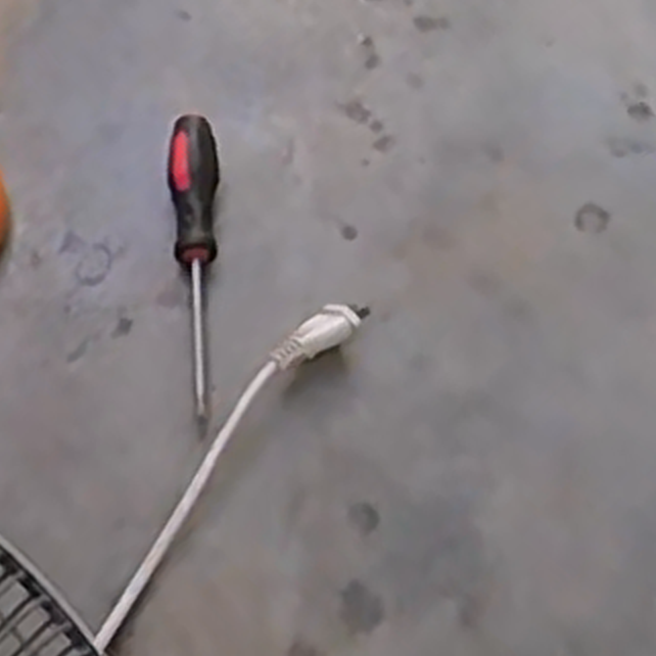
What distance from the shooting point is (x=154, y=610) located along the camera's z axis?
0.556 meters

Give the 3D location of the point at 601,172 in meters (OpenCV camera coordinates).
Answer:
(0.172, -0.097, 0.710)

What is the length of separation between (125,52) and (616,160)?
329 millimetres

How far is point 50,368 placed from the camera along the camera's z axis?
61.6 cm

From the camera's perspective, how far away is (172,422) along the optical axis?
60.6cm

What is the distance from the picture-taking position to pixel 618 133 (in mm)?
728

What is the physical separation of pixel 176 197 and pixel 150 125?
0.262 feet

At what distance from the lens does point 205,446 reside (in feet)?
1.983

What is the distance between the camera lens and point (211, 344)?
0.641 m

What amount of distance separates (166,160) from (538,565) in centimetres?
31.8

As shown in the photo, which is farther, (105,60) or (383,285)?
(105,60)

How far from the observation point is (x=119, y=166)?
0.695 m

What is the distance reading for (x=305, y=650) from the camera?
556mm

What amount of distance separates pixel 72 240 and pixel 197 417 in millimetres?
138

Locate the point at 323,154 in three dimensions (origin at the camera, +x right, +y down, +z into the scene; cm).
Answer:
(-0.3, -10.8, 70.3)

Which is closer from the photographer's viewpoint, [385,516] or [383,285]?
[385,516]

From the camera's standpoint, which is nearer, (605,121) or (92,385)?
(92,385)

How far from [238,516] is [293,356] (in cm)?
8.4

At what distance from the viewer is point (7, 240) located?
66.0 cm

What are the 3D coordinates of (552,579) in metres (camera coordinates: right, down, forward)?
(0.108, 0.119, 0.570)

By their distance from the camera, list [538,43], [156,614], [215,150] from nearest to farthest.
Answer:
[156,614]
[215,150]
[538,43]

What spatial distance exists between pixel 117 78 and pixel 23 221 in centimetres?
12.8

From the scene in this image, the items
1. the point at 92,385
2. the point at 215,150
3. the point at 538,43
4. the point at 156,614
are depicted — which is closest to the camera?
the point at 156,614
